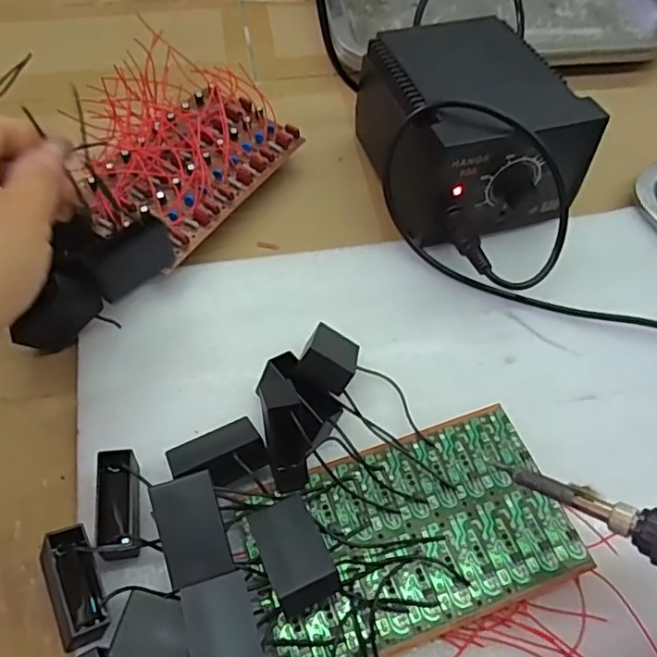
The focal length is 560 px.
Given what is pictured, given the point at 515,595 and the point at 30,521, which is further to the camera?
the point at 30,521

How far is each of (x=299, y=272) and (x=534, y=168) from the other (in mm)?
165

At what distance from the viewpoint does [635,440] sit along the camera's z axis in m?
0.332

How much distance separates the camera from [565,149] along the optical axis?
363 mm

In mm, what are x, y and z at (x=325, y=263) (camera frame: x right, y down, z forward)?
(-2, -44, 381)

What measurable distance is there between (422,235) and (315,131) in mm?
150

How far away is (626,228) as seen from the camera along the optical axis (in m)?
0.417

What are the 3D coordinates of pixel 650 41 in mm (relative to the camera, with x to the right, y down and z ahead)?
(296, -264, 537)

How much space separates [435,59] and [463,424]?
24.3 centimetres

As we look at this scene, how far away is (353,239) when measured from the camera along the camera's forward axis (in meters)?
0.413

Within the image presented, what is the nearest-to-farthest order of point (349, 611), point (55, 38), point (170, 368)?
point (349, 611)
point (170, 368)
point (55, 38)

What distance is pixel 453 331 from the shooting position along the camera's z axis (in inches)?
14.32

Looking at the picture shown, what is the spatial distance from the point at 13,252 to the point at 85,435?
0.424 feet

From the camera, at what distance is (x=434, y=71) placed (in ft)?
1.237

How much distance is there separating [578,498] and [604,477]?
0.318 ft

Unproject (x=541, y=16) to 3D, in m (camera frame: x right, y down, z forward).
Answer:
(0.207, -0.302, 0.564)

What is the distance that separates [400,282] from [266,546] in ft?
0.632

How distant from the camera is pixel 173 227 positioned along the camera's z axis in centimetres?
37.3

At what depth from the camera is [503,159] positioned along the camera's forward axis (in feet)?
1.168

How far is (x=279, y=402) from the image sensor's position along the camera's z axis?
27.4cm

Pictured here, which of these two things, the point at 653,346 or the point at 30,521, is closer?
the point at 30,521

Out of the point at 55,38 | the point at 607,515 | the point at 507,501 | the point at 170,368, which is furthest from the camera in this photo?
the point at 55,38

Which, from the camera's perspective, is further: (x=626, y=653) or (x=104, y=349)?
(x=104, y=349)
